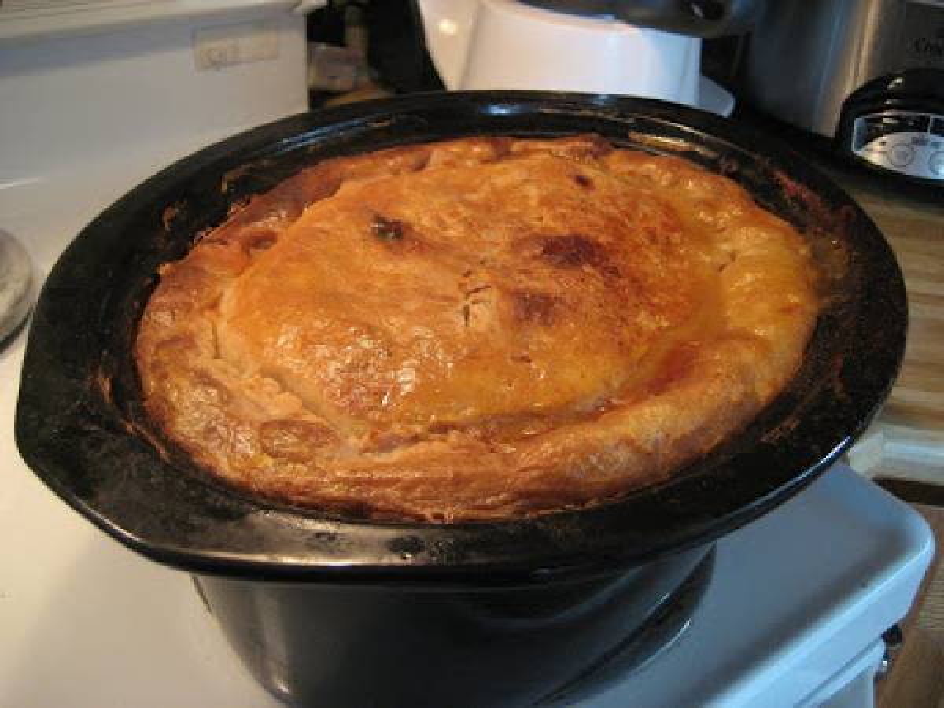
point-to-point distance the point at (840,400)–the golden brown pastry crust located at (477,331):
13.8 centimeters.
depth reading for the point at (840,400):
48.3 centimeters.
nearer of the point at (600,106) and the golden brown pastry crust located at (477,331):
The golden brown pastry crust located at (477,331).
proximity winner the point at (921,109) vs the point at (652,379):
The point at (652,379).
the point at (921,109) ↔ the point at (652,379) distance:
32.8 centimeters.
